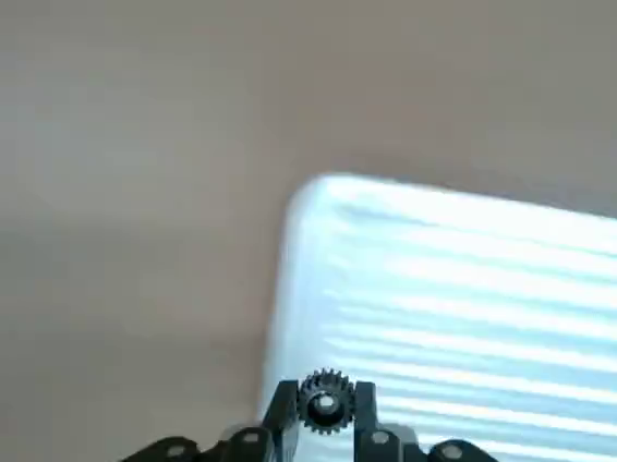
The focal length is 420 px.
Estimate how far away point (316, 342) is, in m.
0.241
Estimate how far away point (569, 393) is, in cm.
25.3
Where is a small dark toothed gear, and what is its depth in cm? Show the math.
Pixel: (325, 392)
Edge pixels: (326, 371), (326, 434)
Span in pixels = 434 - 371 = 63 px
Actual span ≈ 2.2 cm
Depth = focal length × actual span / span in pixels = 420 × 2.2 / 63 = 14.7 cm
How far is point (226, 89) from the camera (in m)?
0.230
